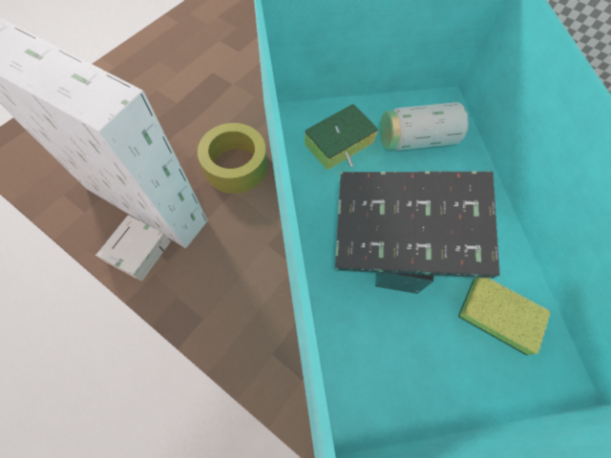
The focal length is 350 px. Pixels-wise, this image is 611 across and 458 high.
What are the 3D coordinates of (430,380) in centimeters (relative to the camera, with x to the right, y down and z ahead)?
(17.0, 20.7, 48.2)

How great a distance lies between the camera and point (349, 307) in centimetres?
52.0

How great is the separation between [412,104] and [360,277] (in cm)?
37.3

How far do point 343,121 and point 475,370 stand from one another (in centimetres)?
43.9

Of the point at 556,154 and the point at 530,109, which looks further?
the point at 530,109

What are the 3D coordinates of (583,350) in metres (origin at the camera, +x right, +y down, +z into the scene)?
(0.390, 0.170, 0.494)

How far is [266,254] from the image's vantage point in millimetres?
553

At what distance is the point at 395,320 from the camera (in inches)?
20.26

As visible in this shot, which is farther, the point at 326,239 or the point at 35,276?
the point at 35,276

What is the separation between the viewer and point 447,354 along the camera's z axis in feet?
1.631

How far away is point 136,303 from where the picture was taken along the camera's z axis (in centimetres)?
51.4

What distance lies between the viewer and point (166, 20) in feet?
2.528

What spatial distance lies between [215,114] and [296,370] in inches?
18.80

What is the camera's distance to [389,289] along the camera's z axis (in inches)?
21.00

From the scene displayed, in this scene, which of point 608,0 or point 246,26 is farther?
point 246,26

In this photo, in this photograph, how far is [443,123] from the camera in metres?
0.588

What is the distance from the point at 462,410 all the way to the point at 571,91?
0.444m

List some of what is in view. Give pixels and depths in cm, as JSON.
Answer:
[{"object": "sponge", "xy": [342, 142], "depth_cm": 59.7}, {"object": "box", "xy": [97, 132], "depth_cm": 30.5}, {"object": "book", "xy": [418, 223], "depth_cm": 46.1}, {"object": "jar", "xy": [424, 126], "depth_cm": 58.5}]
